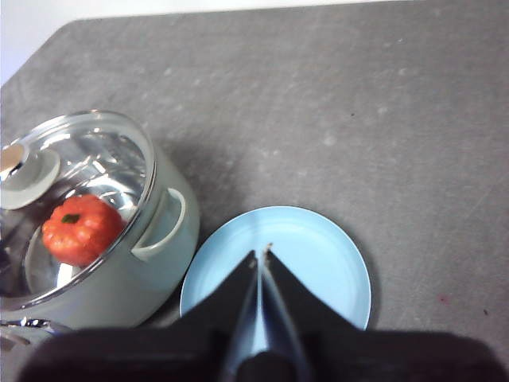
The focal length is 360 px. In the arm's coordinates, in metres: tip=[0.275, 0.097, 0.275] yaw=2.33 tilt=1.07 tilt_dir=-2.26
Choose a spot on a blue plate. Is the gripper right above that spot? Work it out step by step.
Blue plate: pixel (326, 255)
Going straight down, the gripper lands: below the picture
Error right in the picture ≈ 0.026 m
Error up in the picture ≈ 0.132 m
Picture right, in the arm's axes = (cos(yaw), sin(yaw)) = (cos(2.33), sin(2.33)) = (-0.688, 0.725)
Picture up, in the arm's axes = (-sin(yaw), cos(yaw)) = (-0.725, -0.688)
Move = error right × picture right + error up × picture up = 0.026 × (-0.688, 0.725) + 0.132 × (-0.725, -0.688) = (-0.114, -0.072) m
Goal = tip + move = (0.275, 0.097) + (-0.114, -0.072) = (0.161, 0.025) m
Distance to move = √((-0.114)² + (-0.072)²) = 0.135 m
Lined up (within 0.02 m)? 0.135 ≥ 0.02, so no
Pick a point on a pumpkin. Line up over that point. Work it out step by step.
Pumpkin: pixel (82, 229)
Going straight down, the gripper lands: below the picture
Error right in the picture ≈ -0.219 m
Error up in the picture ≈ 0.138 m
Picture right, in the arm's axes = (cos(yaw), sin(yaw)) = (cos(2.33), sin(2.33)) = (-0.688, 0.725)
Picture up, in the arm's axes = (-sin(yaw), cos(yaw)) = (-0.725, -0.688)
Move = error right × picture right + error up × picture up = -0.219 × (-0.688, 0.725) + 0.138 × (-0.725, -0.688) = (0.051, -0.254) m
Goal = tip + move = (0.275, 0.097) + (0.051, -0.254) = (0.326, -0.157) m
Distance to move = √(0.051² + (-0.254)²) = 0.259 m
Lined up to begin with (within 0.02 m)? 0.259 ≥ 0.02, so no
